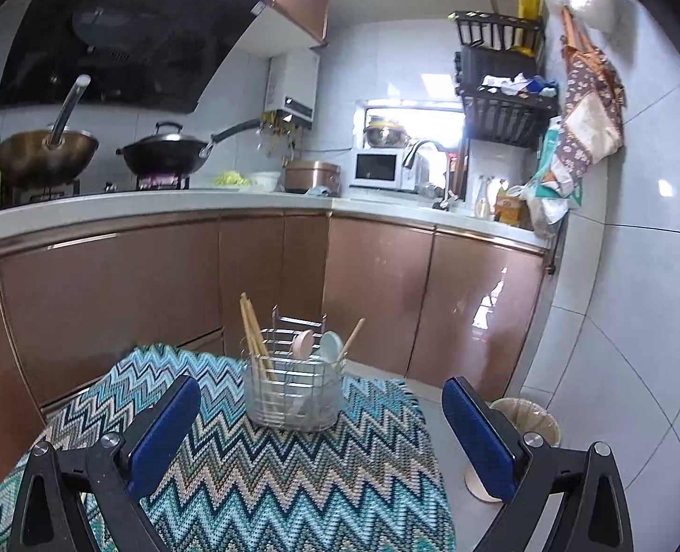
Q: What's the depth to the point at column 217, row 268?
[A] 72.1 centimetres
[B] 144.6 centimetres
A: A
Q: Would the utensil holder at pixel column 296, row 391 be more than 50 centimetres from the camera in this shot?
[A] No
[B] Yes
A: A
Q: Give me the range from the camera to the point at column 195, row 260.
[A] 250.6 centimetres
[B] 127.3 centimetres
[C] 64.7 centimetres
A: C
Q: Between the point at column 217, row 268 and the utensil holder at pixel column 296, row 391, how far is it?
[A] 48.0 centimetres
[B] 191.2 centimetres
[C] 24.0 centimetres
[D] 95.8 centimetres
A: A
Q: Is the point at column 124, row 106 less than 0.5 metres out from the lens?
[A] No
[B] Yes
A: A
